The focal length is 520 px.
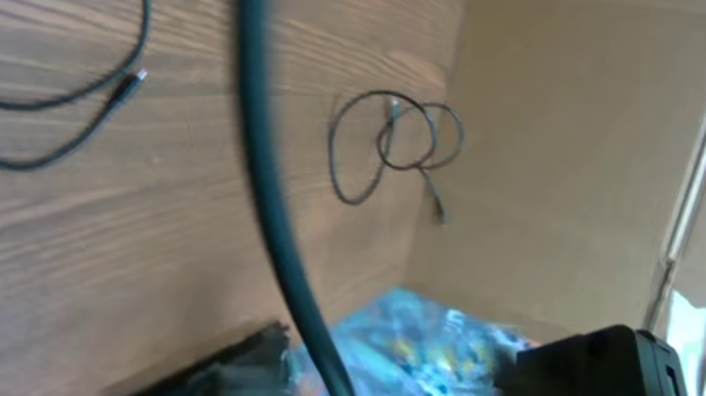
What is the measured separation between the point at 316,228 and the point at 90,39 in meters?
0.39

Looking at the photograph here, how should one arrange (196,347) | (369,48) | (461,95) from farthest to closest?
1. (461,95)
2. (369,48)
3. (196,347)

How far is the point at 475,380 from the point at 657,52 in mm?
668

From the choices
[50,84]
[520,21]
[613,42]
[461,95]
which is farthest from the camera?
[461,95]

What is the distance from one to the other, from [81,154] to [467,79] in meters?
0.70

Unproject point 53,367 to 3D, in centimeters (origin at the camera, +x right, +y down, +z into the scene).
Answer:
(-23.1, 13.2, 42.7)

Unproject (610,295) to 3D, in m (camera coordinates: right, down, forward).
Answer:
(0.437, 0.166, 0.856)

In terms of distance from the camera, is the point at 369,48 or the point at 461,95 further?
the point at 461,95

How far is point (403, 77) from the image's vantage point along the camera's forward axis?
784 mm

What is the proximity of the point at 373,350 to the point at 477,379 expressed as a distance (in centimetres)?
22.4

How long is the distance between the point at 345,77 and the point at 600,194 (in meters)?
0.49

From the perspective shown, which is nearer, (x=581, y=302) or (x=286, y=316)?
(x=286, y=316)

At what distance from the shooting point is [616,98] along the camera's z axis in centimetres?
81.1

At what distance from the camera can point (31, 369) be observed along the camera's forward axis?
0.41m

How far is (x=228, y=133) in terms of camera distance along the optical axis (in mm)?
510

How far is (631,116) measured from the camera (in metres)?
0.80

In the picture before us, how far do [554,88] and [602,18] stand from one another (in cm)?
13.4

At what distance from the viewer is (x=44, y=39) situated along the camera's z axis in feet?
1.14

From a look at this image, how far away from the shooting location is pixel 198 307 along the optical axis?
54.7 cm

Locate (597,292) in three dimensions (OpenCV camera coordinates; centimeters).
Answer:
(41.9, 16.2, 86.6)

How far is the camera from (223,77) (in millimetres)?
483

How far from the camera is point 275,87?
21.51 inches
